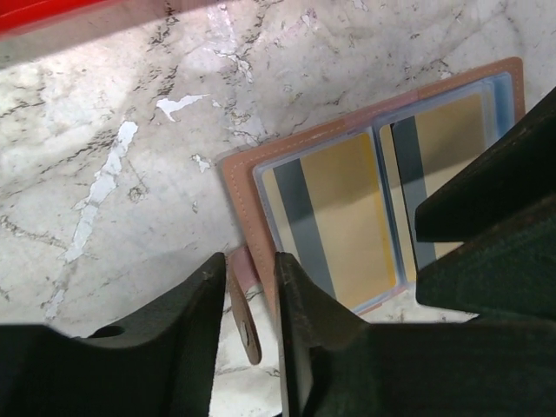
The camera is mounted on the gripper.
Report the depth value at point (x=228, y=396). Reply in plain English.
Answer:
7.8 inches or so.
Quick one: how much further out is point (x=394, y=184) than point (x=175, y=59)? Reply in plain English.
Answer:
It's 1.4 inches deeper.
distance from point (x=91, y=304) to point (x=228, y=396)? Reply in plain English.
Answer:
Roughly 3.5 inches in a straight line.
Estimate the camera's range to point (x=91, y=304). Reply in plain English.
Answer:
It's roughly 6.3 inches from the lens.
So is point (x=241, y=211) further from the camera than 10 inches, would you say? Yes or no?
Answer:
no
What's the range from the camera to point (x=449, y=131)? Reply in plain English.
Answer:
7.1 inches, roughly.
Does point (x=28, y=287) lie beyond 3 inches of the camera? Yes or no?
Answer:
yes
